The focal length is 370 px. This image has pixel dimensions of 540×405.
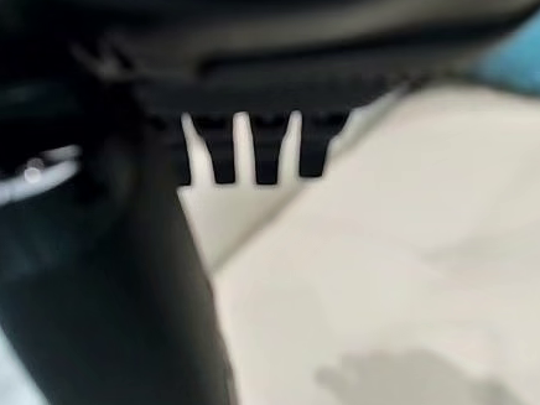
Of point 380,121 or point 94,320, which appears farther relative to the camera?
point 380,121

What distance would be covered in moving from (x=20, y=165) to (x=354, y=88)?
64mm

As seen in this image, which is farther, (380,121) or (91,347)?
(380,121)

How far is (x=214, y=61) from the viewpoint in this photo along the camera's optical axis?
59 millimetres

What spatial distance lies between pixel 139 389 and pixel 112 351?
0.59 inches

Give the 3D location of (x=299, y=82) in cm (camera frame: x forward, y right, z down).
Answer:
(6.7, 0.5, -2.2)

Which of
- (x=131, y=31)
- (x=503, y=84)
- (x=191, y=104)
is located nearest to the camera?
(x=131, y=31)

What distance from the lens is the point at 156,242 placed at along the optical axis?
3.15 inches

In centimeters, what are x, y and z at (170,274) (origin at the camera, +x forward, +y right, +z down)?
(8.5, -2.3, 1.6)

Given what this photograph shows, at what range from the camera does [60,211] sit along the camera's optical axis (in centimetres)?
6.4

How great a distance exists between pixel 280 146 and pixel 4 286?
86 millimetres

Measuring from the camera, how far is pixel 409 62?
6.2 cm

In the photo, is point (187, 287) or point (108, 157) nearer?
point (108, 157)

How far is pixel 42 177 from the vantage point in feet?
0.208

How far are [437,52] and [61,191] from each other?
6.8 centimetres

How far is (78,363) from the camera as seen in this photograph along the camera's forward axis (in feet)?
0.264

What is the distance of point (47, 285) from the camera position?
6.9 centimetres

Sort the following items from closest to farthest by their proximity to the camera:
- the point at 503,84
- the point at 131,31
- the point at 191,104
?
the point at 131,31, the point at 191,104, the point at 503,84

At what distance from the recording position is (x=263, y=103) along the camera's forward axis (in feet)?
0.243

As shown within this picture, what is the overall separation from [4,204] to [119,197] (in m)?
0.018

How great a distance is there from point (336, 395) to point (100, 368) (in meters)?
0.237

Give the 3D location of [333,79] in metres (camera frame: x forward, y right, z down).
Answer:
(0.068, 0.012, -0.023)

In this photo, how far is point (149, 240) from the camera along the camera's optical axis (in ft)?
0.256
